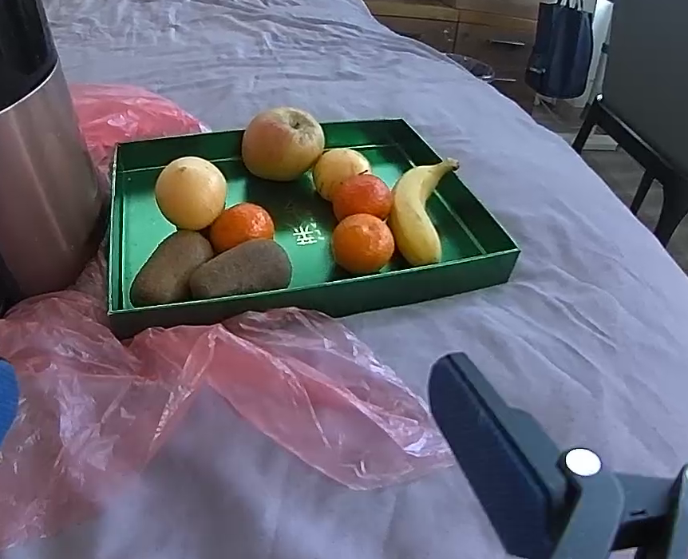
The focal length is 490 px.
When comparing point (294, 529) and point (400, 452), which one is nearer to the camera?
point (294, 529)

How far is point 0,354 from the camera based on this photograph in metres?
0.248

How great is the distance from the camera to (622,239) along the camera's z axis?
424 mm

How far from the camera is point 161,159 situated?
0.430m

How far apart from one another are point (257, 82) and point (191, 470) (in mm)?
505

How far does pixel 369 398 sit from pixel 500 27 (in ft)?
5.873

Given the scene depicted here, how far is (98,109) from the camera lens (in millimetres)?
401

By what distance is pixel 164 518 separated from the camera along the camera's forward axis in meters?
0.204

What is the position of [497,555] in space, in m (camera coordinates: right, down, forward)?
(0.085, 0.139, 0.214)

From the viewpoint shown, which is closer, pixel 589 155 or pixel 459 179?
pixel 459 179

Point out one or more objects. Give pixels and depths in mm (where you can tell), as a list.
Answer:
- apple [284,144]: 403 mm
- chair [678,78]
- green tray [482,255]
- banana [416,210]: 380 mm

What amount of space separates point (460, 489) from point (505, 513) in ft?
0.582

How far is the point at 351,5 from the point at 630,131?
77.6 centimetres

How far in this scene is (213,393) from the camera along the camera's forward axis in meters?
0.252

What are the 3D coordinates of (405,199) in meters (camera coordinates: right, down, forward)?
(0.051, -0.062, 0.389)

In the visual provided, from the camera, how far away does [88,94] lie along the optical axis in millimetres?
453

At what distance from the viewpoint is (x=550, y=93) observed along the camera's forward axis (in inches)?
61.77

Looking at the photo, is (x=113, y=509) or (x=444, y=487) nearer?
(x=113, y=509)
